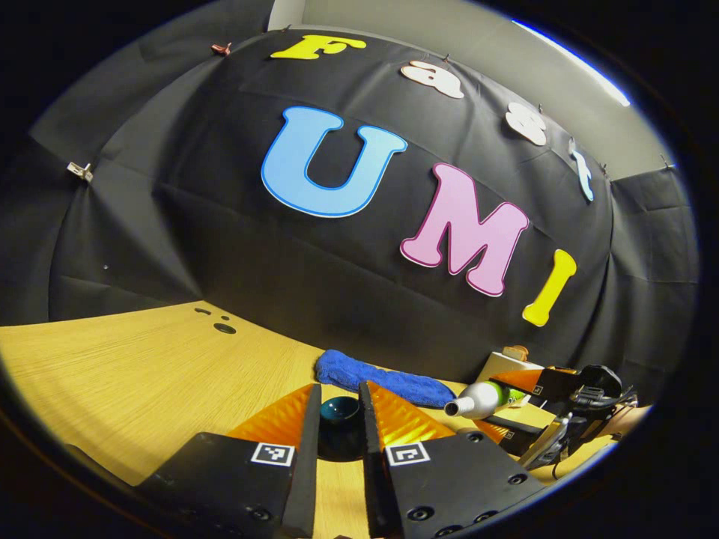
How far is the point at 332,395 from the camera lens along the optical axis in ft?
1.205

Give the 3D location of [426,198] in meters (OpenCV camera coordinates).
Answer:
(0.181, -0.214, 0.597)

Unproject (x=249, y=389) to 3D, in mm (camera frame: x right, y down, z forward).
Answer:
(-156, 199, 281)

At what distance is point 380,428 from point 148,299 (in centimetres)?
69.3

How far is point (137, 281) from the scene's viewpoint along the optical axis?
17.31 inches

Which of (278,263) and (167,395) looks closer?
(167,395)

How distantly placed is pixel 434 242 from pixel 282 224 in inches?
15.14

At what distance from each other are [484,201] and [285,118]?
628mm

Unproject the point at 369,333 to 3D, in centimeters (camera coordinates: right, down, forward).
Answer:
(2.9, 19.2, 61.5)

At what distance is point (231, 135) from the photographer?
1.633 feet

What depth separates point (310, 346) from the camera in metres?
0.613

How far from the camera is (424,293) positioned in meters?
0.610

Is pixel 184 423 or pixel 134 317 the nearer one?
pixel 184 423

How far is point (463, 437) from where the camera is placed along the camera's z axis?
62 millimetres

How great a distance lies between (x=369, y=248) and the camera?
586mm

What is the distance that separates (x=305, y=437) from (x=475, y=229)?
67.1cm

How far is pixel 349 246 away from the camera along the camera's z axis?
0.580 m

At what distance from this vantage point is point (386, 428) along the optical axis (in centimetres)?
8.2

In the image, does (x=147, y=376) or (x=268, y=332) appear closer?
(x=147, y=376)

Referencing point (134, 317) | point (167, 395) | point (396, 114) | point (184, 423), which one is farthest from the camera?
point (396, 114)

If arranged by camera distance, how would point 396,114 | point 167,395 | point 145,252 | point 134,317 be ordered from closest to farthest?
1. point 167,395
2. point 134,317
3. point 145,252
4. point 396,114

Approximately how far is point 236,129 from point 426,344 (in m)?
0.878

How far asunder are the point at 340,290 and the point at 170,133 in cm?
73.8
